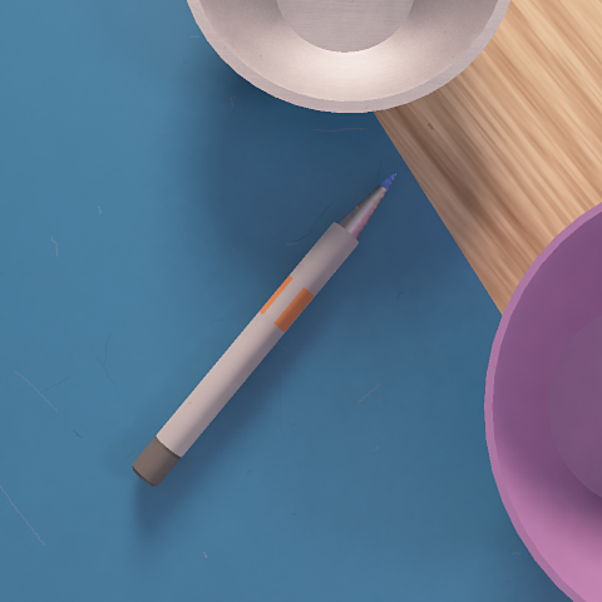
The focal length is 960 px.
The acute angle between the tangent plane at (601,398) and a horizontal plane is 0°.
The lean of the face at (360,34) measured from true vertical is 90°.
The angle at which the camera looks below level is 85°.
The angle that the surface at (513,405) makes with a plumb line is 28°.
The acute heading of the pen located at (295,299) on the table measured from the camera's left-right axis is 50°.
